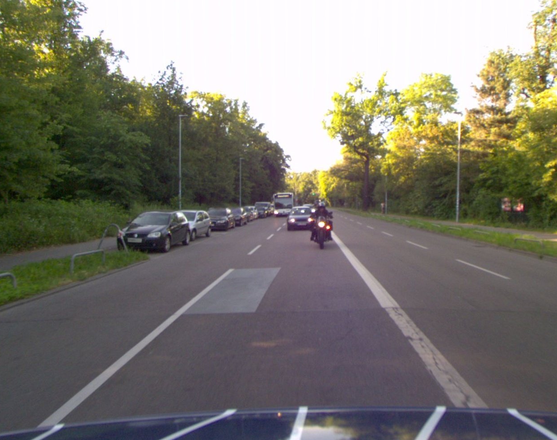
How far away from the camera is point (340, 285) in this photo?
844cm

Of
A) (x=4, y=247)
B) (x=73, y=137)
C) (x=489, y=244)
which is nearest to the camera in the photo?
(x=4, y=247)

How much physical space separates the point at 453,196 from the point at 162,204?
23.9 metres

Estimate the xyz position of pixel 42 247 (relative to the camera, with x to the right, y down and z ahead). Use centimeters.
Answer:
(-865, 96, 1578)

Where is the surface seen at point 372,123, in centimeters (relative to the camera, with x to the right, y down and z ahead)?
(1343, -1351, 5554)

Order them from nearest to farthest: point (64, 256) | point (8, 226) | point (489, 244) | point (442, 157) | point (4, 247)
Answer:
point (4, 247)
point (64, 256)
point (8, 226)
point (489, 244)
point (442, 157)

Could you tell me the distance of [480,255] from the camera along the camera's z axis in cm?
1454

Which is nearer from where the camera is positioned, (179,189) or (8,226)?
(8,226)

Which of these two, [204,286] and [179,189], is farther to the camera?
[179,189]

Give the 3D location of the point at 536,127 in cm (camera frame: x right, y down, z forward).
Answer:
(1598, -571, 2381)

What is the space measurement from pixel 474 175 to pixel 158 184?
2411cm

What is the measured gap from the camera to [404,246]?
16631mm

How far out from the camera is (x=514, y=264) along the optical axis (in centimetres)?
1227

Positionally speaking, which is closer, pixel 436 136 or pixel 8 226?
pixel 8 226

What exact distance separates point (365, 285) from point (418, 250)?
7.60 meters

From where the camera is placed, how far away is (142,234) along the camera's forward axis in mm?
14435

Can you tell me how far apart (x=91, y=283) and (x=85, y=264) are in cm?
191

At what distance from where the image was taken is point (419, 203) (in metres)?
38.8

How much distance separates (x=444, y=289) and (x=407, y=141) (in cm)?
4091

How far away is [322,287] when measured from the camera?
330 inches

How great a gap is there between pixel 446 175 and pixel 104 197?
28.5 metres

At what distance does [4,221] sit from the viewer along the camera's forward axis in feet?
50.5

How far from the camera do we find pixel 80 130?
25.2 metres
